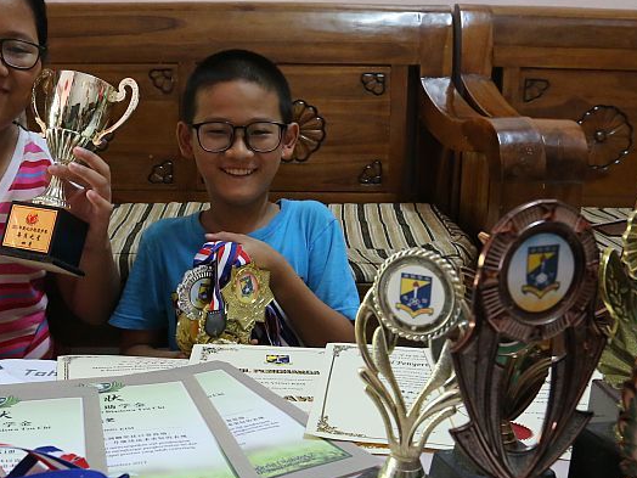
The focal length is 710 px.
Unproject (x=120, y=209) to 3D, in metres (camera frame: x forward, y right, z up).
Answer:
(1.74, -0.50, 0.07)

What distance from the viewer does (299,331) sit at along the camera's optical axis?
1.11 meters

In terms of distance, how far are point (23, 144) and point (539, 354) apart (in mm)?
917

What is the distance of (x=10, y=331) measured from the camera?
1.06 m

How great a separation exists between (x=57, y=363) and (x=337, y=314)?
1.48 feet

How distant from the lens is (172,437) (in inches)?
25.2

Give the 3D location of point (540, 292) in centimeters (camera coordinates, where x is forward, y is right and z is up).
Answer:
(43, 13, -3)

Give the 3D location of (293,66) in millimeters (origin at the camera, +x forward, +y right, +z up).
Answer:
(1943, -74, 459)

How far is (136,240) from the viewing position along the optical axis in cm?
144

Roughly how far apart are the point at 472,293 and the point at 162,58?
1614mm

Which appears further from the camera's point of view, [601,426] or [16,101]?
[16,101]

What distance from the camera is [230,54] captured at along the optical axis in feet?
3.88

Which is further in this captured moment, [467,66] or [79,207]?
[467,66]

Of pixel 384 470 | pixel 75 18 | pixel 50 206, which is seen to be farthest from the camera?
pixel 75 18

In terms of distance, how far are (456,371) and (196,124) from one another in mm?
764

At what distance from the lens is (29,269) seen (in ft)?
3.54

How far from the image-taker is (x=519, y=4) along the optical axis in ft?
7.77

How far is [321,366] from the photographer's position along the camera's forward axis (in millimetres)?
862

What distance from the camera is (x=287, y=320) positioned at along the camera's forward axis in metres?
1.10

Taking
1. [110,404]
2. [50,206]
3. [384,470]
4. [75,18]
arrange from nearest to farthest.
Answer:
[384,470], [110,404], [50,206], [75,18]

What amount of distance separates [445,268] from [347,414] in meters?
0.28

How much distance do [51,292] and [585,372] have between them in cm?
108

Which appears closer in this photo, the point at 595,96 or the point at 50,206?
the point at 50,206
